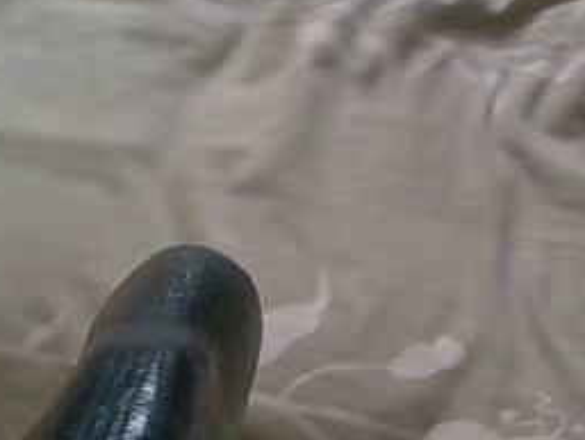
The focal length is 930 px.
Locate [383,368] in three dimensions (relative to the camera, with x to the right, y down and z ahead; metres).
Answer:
(0.036, 0.058, 0.352)

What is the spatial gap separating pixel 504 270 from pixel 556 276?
0.073 feet

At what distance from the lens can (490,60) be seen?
1.503ft

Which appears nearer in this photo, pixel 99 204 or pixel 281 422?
pixel 281 422

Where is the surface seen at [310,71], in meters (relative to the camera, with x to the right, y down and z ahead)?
(0.010, -0.071, 0.450)

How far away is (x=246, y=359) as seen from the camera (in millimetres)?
95

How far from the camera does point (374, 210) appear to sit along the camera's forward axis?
0.398 metres

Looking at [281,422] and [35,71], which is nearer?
[281,422]

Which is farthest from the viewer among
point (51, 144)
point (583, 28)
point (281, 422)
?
point (583, 28)

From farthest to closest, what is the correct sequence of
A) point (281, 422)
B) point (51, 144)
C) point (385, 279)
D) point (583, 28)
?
1. point (583, 28)
2. point (51, 144)
3. point (385, 279)
4. point (281, 422)

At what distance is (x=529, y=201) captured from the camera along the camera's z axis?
40.3 centimetres

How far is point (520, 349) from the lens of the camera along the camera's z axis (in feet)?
1.169

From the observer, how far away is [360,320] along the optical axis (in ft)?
1.198

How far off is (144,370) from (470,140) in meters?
0.370

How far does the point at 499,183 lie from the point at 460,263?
0.164 feet

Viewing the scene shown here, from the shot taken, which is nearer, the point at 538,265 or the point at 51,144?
the point at 538,265

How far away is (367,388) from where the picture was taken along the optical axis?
1.140 feet

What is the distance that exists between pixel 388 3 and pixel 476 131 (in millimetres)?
93

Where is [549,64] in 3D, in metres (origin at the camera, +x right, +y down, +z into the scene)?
(0.131, -0.078, 0.456)

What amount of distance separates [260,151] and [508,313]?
0.438ft

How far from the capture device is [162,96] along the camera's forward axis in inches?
17.29

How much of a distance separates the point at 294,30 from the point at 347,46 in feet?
0.093

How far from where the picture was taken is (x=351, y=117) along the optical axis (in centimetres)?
43.2
